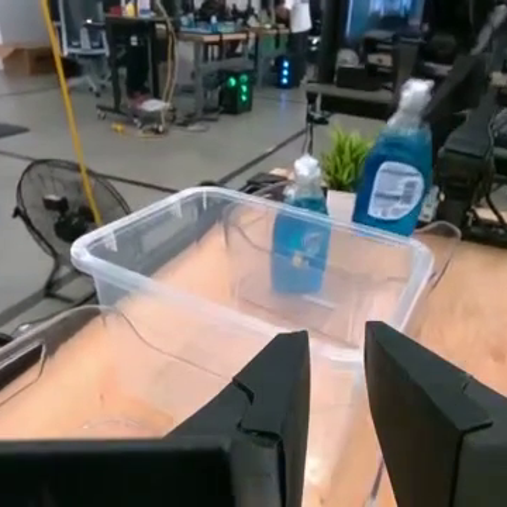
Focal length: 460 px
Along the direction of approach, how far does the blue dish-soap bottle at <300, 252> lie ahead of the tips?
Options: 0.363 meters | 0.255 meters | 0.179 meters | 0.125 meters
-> 0.363 meters
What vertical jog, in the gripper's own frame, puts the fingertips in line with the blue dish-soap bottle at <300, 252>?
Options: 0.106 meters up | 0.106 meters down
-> 0.106 meters down
